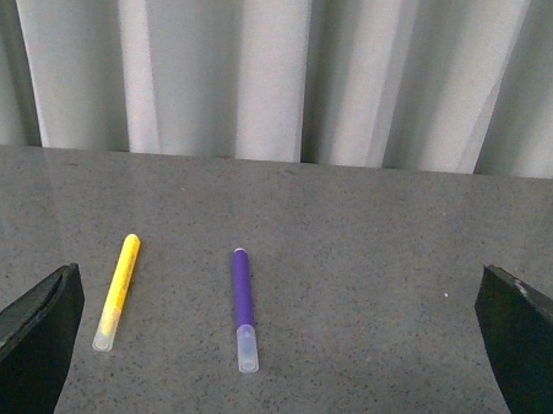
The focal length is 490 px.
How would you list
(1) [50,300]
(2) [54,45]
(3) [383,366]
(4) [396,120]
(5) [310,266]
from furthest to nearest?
(4) [396,120]
(2) [54,45]
(5) [310,266]
(3) [383,366]
(1) [50,300]

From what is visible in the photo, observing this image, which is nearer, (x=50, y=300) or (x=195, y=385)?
(x=50, y=300)

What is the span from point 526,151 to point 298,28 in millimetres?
362

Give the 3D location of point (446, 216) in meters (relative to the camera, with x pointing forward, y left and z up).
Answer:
(0.599, -0.200, -0.010)

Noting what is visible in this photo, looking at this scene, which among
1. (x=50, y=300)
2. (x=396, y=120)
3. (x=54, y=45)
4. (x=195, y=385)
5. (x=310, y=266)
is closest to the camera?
(x=50, y=300)

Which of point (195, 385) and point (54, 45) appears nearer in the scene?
point (195, 385)

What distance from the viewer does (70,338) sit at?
93 mm

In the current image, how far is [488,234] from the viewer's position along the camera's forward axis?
57.5cm

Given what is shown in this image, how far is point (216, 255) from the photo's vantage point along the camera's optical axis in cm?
49.7

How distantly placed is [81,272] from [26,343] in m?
0.410

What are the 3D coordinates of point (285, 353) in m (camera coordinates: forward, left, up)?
(0.405, -0.006, -0.118)

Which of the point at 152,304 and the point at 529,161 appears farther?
the point at 529,161

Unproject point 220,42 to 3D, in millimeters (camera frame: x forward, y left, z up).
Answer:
(603, 71, 208)

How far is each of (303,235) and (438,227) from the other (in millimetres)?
159

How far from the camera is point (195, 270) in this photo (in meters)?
0.475

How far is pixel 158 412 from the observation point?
13.69 inches

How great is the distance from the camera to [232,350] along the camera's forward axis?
401mm

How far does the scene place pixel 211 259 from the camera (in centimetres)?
49.1

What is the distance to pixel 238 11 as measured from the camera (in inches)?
22.74

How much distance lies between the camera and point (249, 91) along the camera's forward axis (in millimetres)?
617

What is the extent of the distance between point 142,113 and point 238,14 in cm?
17.6

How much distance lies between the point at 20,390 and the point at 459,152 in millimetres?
668

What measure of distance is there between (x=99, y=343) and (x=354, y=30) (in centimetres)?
44.2
